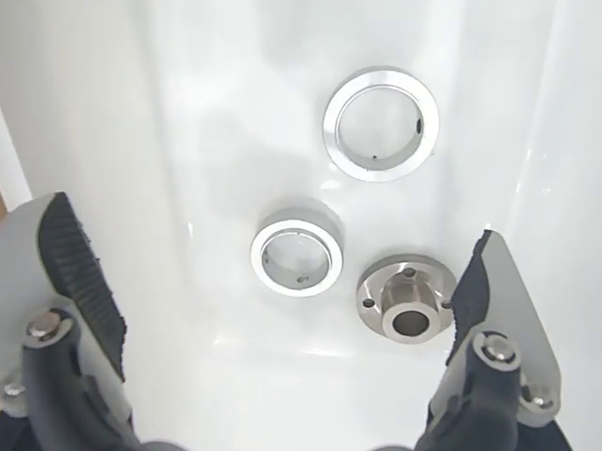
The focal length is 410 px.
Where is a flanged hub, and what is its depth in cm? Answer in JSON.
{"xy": [405, 303], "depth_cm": 20.5}
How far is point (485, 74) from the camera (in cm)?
17.1
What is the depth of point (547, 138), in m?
0.179
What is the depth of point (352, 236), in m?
0.219
